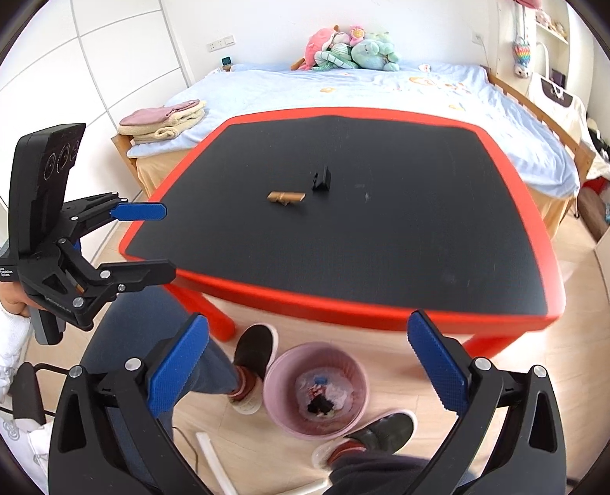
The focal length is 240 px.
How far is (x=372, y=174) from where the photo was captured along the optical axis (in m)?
0.34

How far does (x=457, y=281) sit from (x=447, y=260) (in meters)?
0.03

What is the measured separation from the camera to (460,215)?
271mm

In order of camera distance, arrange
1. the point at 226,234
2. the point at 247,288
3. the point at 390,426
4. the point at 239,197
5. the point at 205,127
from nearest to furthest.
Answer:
the point at 247,288, the point at 226,234, the point at 239,197, the point at 390,426, the point at 205,127

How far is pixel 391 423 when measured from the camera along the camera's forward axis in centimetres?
44.3

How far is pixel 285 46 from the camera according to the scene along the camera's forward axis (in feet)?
4.05

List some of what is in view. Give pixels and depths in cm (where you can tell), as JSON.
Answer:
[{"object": "bin", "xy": [316, 390], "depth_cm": 55.3}, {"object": "clothespin", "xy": [287, 196], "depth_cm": 32.4}, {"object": "bed", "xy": [384, 89], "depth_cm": 80.0}, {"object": "white tube", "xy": [215, 465]}, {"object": "clip", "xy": [321, 178], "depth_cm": 34.0}]

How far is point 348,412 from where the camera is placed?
19.38 inches

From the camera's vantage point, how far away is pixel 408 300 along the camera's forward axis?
218 mm

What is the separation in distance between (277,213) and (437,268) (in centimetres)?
21.5

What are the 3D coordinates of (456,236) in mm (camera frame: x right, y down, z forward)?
(186, -13, 252)

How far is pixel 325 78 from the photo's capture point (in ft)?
3.25

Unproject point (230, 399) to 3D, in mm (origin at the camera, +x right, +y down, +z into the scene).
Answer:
(-193, 390, 502)

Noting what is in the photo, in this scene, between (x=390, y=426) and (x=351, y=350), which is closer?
(x=390, y=426)

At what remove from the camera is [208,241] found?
0.31 metres

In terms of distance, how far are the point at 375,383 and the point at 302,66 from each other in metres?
1.68

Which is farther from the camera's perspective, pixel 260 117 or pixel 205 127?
pixel 205 127

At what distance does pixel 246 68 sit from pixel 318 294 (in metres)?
1.80
